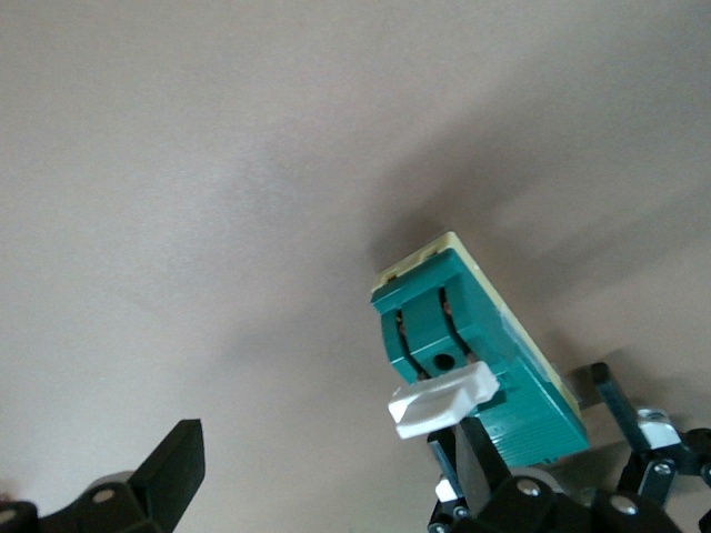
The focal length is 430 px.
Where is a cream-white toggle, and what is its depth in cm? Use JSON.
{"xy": [428, 405], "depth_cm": 15.3}
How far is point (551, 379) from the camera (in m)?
0.200
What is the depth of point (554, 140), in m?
0.166
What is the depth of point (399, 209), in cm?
19.2
